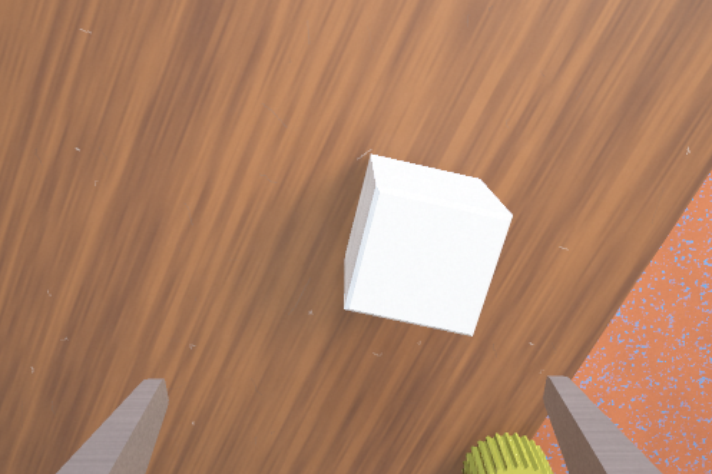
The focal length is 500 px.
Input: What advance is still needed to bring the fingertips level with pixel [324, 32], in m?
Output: 0.056 metres
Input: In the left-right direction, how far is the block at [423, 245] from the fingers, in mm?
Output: right 16 millimetres
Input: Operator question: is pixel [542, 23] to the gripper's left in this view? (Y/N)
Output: N
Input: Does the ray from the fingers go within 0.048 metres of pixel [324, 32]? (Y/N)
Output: N
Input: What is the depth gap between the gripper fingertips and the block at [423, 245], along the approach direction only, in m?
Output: 0.016 metres
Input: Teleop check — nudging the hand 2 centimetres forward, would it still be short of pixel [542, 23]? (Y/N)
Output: Y
